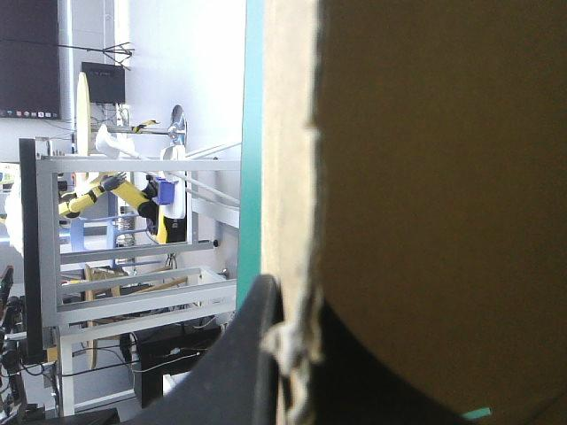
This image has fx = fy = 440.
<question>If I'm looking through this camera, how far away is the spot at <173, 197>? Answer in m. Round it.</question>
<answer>about 1.8 m</answer>
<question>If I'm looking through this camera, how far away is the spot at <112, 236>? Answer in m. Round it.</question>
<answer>about 2.2 m</answer>
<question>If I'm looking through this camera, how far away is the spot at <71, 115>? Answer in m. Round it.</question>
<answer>about 3.1 m</answer>
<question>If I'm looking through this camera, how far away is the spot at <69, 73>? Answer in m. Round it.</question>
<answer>about 3.1 m</answer>
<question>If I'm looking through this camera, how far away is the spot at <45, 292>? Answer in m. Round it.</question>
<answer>about 1.1 m</answer>
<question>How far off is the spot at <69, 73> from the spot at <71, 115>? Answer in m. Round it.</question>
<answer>about 0.3 m</answer>
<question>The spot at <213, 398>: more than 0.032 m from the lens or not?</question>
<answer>yes</answer>
